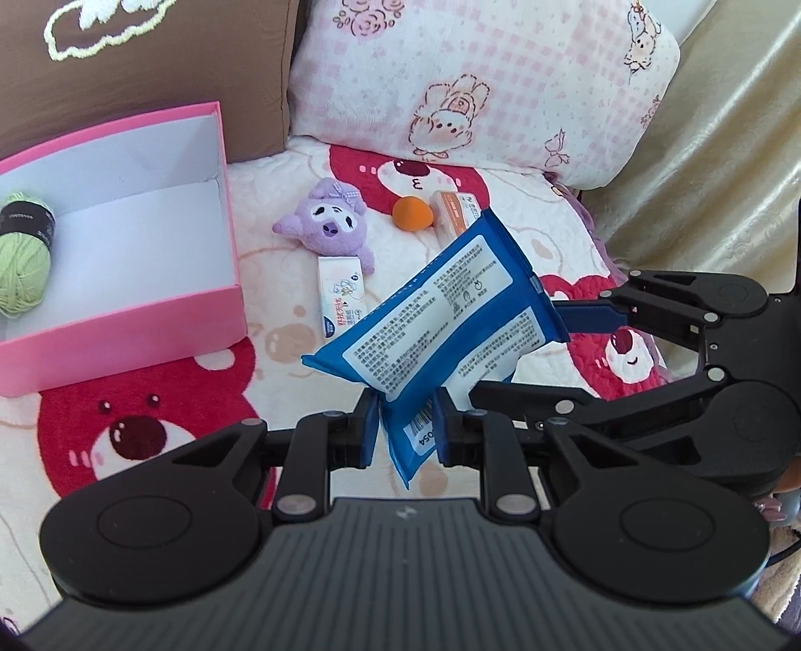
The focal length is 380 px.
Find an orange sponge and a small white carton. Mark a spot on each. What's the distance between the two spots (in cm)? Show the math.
Orange sponge: at (413, 213), depth ≈ 40.6 cm
Small white carton: at (343, 291), depth ≈ 34.8 cm
Offset in the image plane ≈ 11.2 cm
Depth offset = 40.6 - 34.8 = 5.8 cm
Distance = sqrt(offset in the image plane^2 + depth offset^2) = sqrt(11.2^2 + 5.8^2) = 12.6 cm
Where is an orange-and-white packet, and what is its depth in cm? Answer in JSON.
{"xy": [453, 211], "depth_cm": 42.9}
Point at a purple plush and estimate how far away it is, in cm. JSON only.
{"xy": [331, 226], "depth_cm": 35.7}
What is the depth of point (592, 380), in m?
0.413
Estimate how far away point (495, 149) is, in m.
0.507
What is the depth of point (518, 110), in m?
0.460
